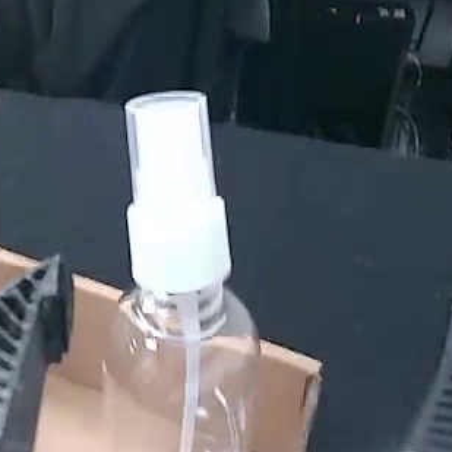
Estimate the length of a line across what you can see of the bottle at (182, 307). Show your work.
Physical span ≈ 3.3 cm
Edge pixels: (119, 307), (245, 307)
Apparent span = 245 - 119 = 126 px
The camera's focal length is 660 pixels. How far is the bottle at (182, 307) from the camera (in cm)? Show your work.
Distance = focal length × physical span / apparent span = 660 × 3.3 / 126 = 17.3 cm
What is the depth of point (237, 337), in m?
0.172
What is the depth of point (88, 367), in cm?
27.4
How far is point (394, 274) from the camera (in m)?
0.325
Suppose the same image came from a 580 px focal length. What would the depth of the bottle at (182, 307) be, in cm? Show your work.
Distance = focal length × physical span / apparent span = 580 × 3.3 / 126 = 15.2 cm
